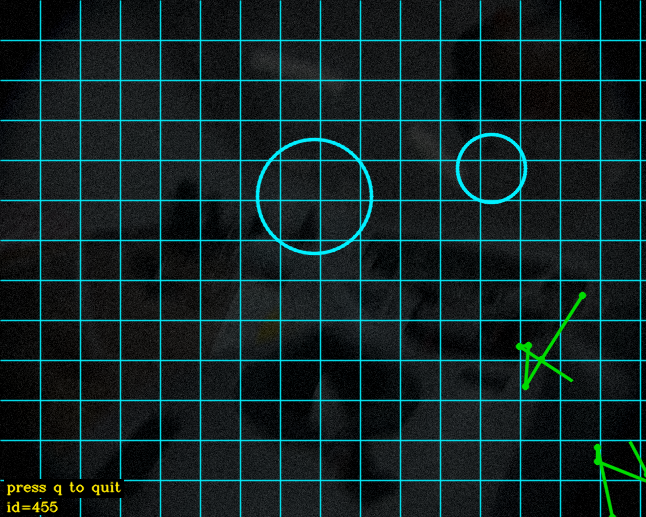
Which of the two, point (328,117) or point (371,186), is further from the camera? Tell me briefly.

Point (371,186) is the farther one.

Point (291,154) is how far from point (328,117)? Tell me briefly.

Straight line: 7.1 feet.

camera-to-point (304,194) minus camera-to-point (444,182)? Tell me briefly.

It's 7.6 feet deeper.

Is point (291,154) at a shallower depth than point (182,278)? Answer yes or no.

no

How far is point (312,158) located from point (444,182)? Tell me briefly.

The distance is about 13.8 feet.

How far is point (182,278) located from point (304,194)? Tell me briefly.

Roughly 15.5 feet.

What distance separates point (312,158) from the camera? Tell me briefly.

Somewhere near 16.0 feet.

